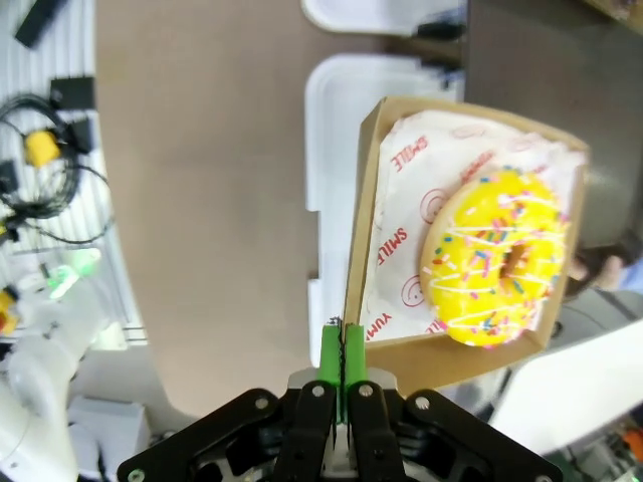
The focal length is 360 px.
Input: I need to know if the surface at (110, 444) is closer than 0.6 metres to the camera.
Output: no
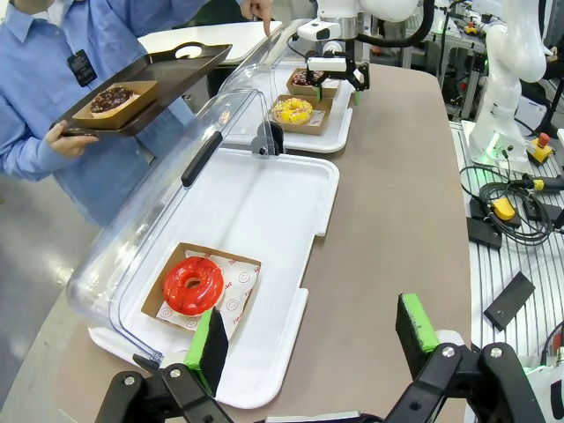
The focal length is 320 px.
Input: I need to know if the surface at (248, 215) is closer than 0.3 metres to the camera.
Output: no
